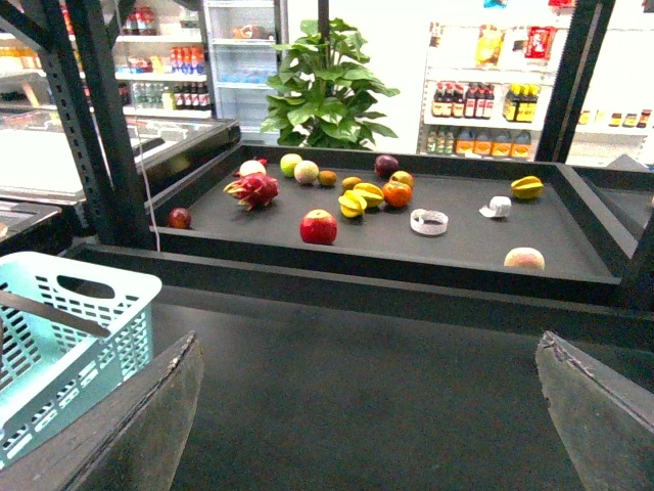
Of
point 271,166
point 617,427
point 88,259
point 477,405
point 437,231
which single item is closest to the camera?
point 617,427

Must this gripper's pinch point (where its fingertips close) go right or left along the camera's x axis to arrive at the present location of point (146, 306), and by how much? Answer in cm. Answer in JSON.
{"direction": "left", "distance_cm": 25.6}

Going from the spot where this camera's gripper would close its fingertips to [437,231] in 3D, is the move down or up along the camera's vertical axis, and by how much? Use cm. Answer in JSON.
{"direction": "up", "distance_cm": 7.2}

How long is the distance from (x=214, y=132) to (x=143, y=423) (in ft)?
4.900

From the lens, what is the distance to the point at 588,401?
8.0 cm

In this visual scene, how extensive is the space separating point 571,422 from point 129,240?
3.233 feet

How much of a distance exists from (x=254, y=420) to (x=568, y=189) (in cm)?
112.1

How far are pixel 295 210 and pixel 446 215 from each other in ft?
1.426

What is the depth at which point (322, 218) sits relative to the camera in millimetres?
1008

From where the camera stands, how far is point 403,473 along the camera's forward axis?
1.726 feet

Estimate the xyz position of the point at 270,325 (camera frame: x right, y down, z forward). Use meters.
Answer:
(-0.109, 0.143, 0.775)

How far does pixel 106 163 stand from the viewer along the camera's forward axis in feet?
2.795

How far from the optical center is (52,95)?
2.534ft

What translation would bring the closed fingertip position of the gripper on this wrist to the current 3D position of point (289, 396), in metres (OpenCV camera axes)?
(-0.067, 0.205, 0.533)

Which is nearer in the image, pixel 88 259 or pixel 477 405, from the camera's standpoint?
pixel 477 405

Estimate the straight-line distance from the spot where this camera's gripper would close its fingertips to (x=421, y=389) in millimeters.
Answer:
591

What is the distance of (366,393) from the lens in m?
0.635

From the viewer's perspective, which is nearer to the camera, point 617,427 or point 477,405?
point 617,427

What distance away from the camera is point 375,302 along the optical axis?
2.567 ft

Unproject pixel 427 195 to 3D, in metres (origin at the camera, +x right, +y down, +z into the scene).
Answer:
(0.318, -0.174, 1.295)

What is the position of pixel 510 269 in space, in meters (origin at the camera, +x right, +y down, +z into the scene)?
(0.369, 0.038, 0.819)

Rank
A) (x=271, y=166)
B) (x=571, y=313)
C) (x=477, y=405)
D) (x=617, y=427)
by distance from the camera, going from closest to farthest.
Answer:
(x=617, y=427), (x=477, y=405), (x=571, y=313), (x=271, y=166)

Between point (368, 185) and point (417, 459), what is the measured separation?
2.696 feet

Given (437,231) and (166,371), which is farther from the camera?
(437,231)

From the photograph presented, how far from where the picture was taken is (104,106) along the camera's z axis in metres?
0.794

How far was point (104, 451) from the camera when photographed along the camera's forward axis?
0.065m

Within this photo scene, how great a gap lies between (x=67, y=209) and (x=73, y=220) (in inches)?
1.03
